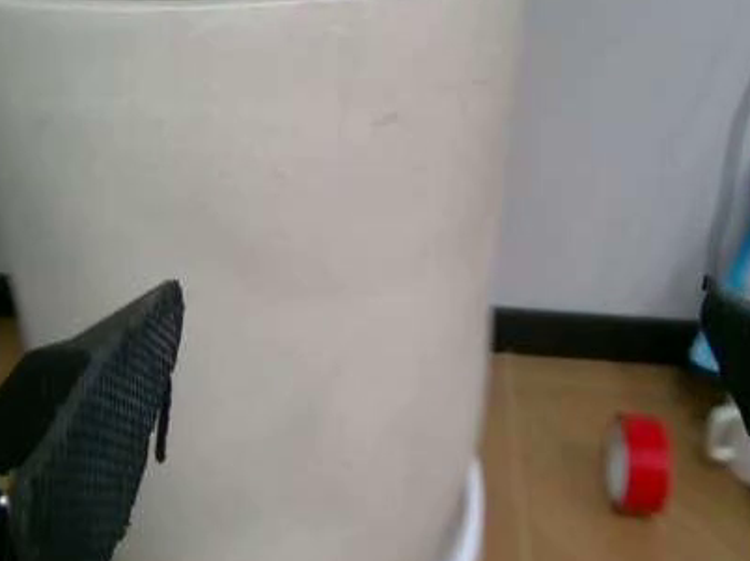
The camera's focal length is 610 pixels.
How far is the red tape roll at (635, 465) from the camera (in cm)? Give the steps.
True size ≈ 7.8 cm
Opposite edges: (605, 465), (670, 465)
Apparent size = 670 - 605 = 65 px
Distance = focal length * true size / apparent size = 610 * 7.8 / 65 = 73.2 cm
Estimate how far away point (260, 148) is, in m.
0.307
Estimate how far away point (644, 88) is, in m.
0.803
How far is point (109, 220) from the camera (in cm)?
32.7
